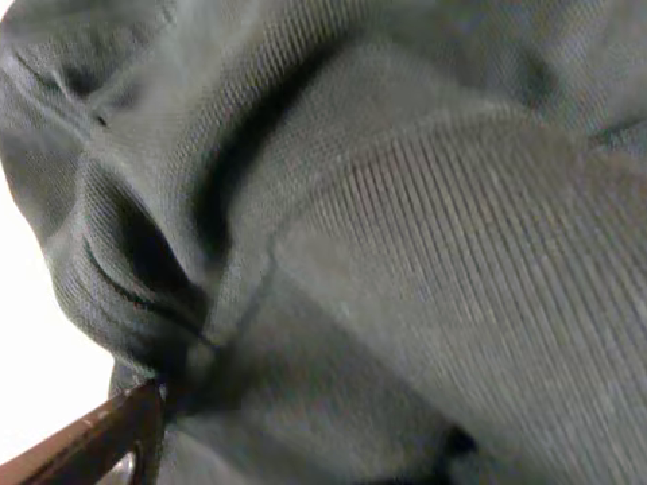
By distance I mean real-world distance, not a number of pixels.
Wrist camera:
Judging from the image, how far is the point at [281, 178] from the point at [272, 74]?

1.7 cm

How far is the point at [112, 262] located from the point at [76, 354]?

21.4 cm

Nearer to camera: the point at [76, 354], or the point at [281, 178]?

The point at [281, 178]

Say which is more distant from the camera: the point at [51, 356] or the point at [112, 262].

The point at [51, 356]

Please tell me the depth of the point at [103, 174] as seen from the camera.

8.7 cm

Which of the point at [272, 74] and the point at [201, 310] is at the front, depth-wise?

The point at [272, 74]

